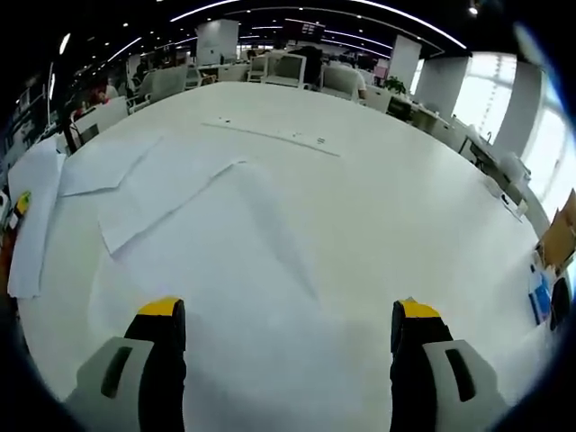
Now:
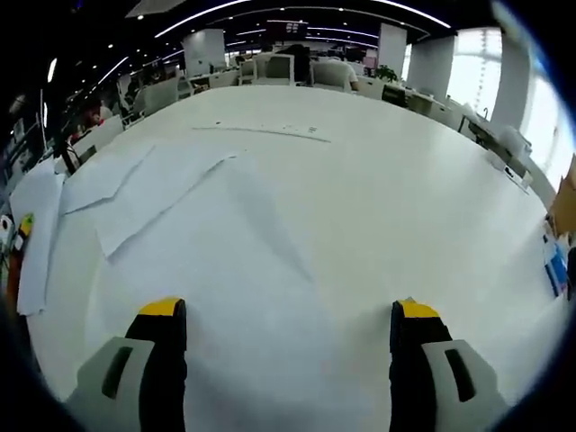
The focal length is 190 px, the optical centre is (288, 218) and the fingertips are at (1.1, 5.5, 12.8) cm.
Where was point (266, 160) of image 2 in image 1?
[276, 169]
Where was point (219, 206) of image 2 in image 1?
[228, 213]
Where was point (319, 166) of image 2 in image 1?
[326, 180]
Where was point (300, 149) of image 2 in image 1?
[308, 160]
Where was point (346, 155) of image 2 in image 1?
[352, 171]
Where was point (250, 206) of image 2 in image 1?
[259, 216]
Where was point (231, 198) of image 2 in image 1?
[239, 203]
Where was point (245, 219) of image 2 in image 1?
[253, 228]
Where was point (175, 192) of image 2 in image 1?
[183, 191]
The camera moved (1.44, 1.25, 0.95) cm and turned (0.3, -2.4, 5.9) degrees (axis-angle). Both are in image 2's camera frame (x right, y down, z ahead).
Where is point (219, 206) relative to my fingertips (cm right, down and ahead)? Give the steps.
Same point in image 1: (228, 213)
Lens distortion: too large to triangulate
Estimated depth ≈ 17.4 cm
Right of the camera ≈ -6.7 cm
Down from the camera ≈ -1.2 cm
Offset = (right, down, depth) - fingertips = (-6.7, -1.2, 17.4) - (1.1, 5.5, 12.8) = (-7.8, -6.7, 4.6) cm
Between the fingers? no
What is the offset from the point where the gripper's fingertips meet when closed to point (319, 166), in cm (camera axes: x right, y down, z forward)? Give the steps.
Same point in image 1: (326, 180)
Lens distortion: too large to triangulate
Estimated depth ≈ 22.3 cm
Right of the camera ≈ 3.7 cm
Down from the camera ≈ -6.4 cm
Offset = (right, down, depth) - fingertips = (3.7, -6.4, 22.3) - (1.1, 5.5, 12.8) = (2.6, -11.9, 9.5) cm
Between the fingers? no
